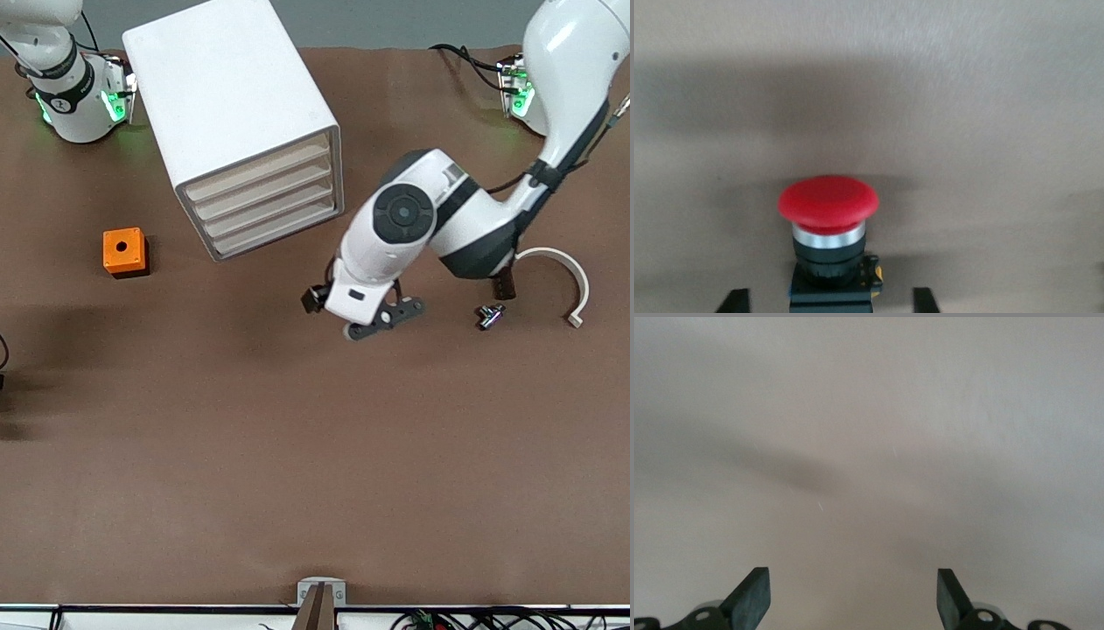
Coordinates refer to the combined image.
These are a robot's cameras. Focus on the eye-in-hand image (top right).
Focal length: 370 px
- I need the distance from the fingertips to the red-capped button near (x=830, y=266).
- 1.4 in
